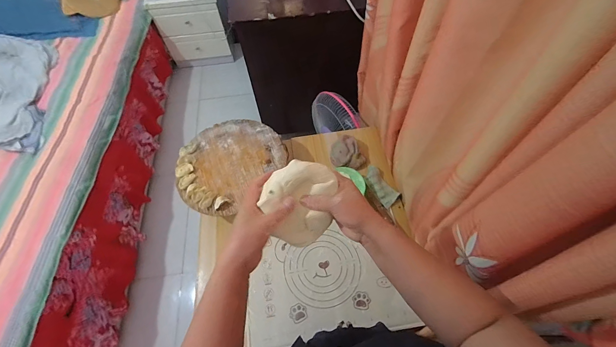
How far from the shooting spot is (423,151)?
2.241 ft

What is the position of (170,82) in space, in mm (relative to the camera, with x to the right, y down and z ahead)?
(-1047, -692, 2075)

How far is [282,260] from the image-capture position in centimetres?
85.5

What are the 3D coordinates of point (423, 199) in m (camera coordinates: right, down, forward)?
(0.330, 0.074, 0.775)

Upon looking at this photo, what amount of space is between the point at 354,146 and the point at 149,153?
49.70 inches

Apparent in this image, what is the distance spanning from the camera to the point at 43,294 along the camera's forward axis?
90.1 centimetres

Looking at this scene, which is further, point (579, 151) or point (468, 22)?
point (468, 22)

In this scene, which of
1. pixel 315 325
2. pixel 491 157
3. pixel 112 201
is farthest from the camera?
pixel 112 201

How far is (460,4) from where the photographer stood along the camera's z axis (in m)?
0.448

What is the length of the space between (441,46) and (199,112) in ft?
5.609

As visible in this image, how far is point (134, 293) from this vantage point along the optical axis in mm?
1294

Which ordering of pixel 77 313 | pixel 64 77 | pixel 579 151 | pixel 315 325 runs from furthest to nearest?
1. pixel 64 77
2. pixel 77 313
3. pixel 315 325
4. pixel 579 151

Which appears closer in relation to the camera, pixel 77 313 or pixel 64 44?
pixel 77 313

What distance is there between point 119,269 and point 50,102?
0.865m

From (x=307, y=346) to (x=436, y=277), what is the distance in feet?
0.833

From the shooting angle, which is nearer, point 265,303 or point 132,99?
point 265,303

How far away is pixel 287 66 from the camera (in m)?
1.509

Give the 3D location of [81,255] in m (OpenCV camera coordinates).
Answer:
(-0.877, 0.318, 1.055)

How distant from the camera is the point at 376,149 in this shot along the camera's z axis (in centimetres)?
106.6

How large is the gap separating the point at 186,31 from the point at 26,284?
1718mm

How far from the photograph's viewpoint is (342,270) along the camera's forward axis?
829 mm

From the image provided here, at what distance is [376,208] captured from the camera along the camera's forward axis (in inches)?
35.47

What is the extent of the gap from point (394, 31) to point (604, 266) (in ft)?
1.973
